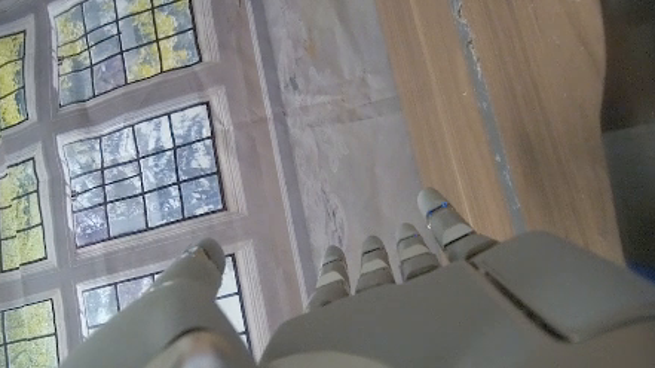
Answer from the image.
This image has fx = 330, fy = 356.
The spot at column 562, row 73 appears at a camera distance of one hundred sixty-five millimetres.
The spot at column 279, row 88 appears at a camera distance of five hundred thirty-six millimetres.
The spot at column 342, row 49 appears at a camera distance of five hundred forty-two millimetres.
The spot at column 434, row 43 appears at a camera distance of three hundred twenty-two millimetres.
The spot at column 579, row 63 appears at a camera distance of one hundred fifty-four millimetres.
